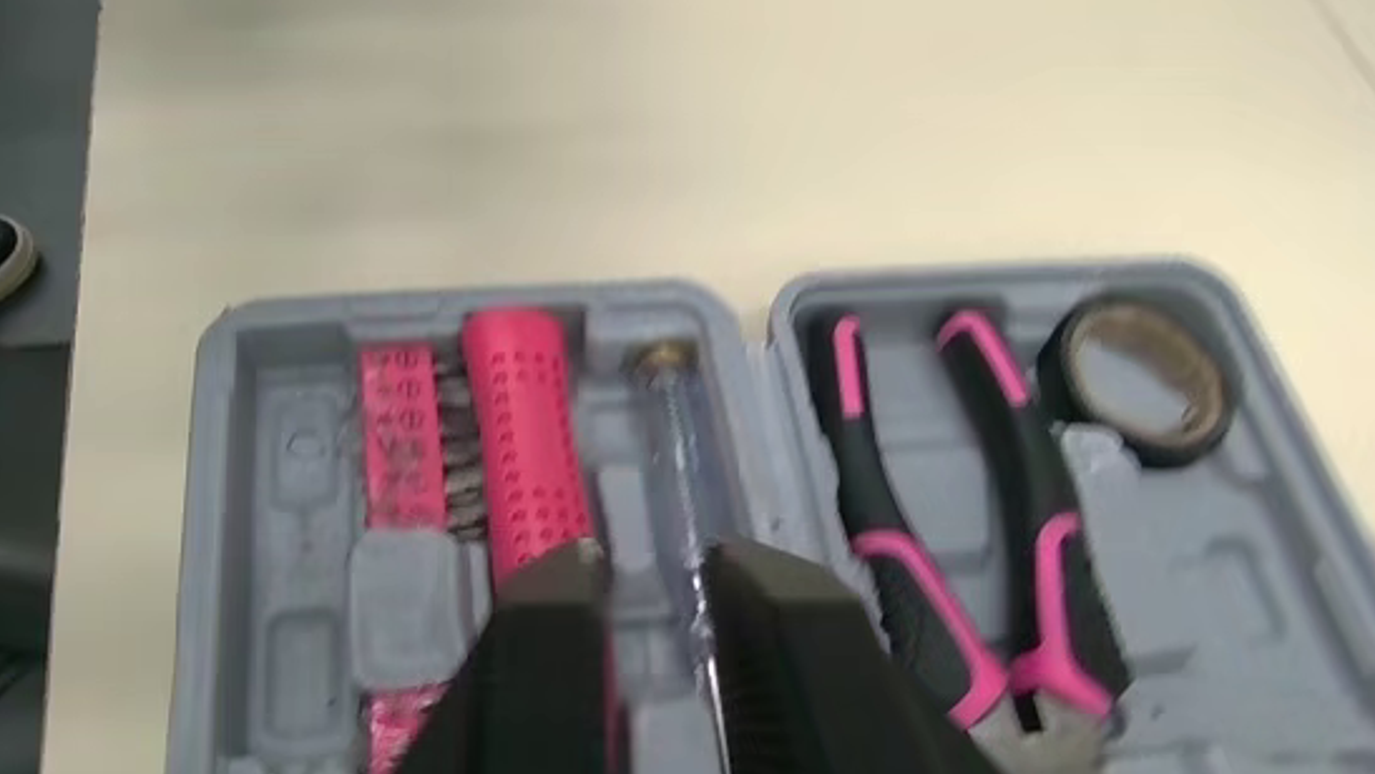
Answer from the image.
In camera coordinates, the tape roll has a depth of 24.1 cm.
The tool case is at a depth of 21.7 cm.
The real-world width of the tape roll is close to 4.5 cm.
